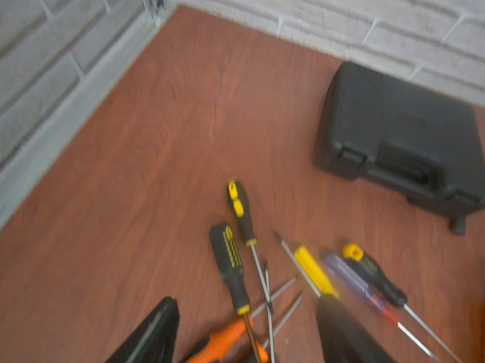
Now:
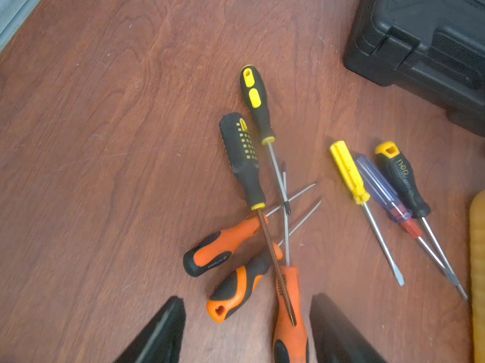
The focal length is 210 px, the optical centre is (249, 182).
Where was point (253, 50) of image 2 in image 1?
[237, 161]
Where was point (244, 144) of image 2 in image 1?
[229, 252]
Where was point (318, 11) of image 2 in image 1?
[289, 123]
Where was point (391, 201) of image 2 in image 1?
[365, 293]
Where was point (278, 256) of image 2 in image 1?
[264, 359]
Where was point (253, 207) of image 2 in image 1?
[239, 311]
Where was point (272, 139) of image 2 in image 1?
[254, 241]
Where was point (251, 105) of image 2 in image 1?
[236, 214]
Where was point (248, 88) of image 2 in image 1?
[232, 199]
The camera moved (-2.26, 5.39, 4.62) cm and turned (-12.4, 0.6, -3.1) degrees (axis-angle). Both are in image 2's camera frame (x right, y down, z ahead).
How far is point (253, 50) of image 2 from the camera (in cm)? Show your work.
Match in image 1: (237, 161)
Lens distortion: small, but non-square pixels can throw off triangulation
Depth ≈ 25.8 cm
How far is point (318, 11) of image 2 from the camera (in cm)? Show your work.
Match in image 1: (289, 123)
Lens distortion: small, but non-square pixels can throw off triangulation
Depth ≈ 28.9 cm
